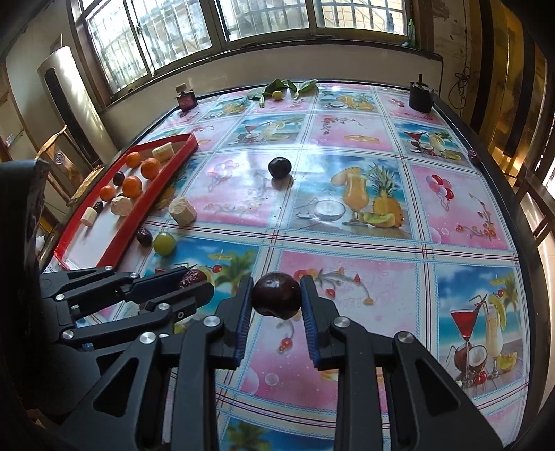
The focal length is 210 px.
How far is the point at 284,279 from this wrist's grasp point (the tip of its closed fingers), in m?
0.02

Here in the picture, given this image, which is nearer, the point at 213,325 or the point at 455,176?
the point at 213,325

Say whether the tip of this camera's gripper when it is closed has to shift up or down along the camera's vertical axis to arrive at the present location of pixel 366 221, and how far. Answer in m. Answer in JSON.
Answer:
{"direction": "up", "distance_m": 0.044}

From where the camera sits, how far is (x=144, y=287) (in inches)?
4.90

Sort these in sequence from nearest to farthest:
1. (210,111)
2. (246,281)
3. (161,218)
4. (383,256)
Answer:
1. (246,281)
2. (383,256)
3. (161,218)
4. (210,111)

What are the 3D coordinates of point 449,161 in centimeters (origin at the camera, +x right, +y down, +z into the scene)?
(26.1, -10.0, 22.7)

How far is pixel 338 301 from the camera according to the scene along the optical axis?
154mm

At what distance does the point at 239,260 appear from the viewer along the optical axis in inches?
7.63

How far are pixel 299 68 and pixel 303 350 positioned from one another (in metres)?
1.31

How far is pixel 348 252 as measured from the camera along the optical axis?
7.03 inches

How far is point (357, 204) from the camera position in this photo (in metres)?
0.21

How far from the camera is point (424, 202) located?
19.4cm

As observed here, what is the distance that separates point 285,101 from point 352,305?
0.45 m

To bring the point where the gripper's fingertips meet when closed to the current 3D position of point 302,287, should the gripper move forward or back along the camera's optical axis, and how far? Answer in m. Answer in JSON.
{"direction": "back", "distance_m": 0.020}

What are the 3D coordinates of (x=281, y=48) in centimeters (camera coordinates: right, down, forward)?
(3.8, -101.0, 87.7)

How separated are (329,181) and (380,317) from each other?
0.16m

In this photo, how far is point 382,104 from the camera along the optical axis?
361 mm

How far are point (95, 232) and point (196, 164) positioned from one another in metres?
0.21

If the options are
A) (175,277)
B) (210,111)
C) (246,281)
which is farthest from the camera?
(210,111)

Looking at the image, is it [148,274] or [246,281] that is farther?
[148,274]

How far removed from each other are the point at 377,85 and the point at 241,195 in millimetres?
509

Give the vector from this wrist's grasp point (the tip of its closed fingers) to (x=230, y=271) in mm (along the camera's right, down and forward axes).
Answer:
(-41, 2, 59)

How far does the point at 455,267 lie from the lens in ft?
0.47

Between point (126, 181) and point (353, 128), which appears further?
point (353, 128)

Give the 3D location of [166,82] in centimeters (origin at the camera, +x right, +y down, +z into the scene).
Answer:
(-77.8, -104.3, 111.5)

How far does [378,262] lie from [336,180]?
4.33 inches

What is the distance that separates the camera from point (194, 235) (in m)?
0.22
